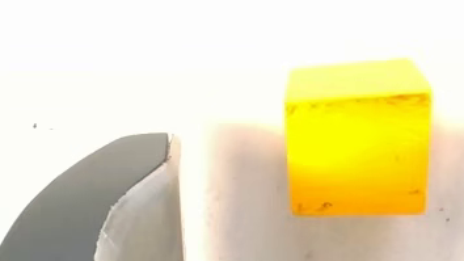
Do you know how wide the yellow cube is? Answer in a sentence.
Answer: For the yellow cube, the width is 40 mm.
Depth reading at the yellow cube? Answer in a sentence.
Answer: The z-distance from the camera to the yellow cube is 150 mm.
